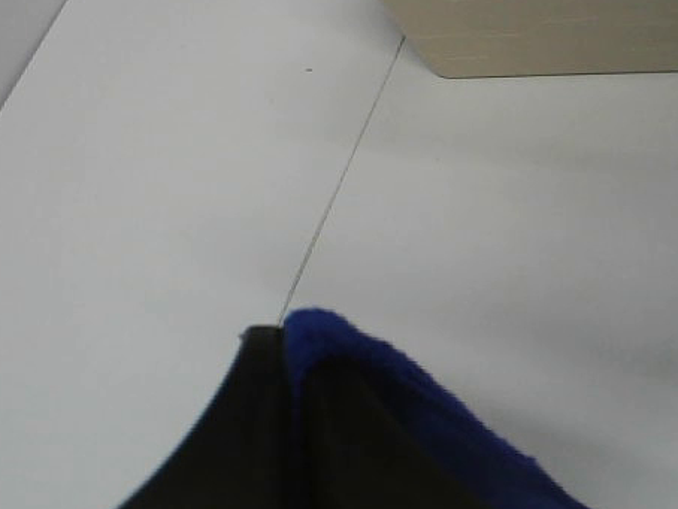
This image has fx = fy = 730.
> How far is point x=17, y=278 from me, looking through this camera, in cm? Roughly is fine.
That's 85 centimeters.
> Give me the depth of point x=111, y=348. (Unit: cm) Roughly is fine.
About 74 centimeters.
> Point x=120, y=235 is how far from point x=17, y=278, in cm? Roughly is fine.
Around 15 centimeters.
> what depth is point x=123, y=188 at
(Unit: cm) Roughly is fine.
The camera is 83 centimeters from point x=123, y=188.
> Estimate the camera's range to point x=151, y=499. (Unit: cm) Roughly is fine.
Depth: 7 centimeters.
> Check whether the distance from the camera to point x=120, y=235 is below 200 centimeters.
Yes.
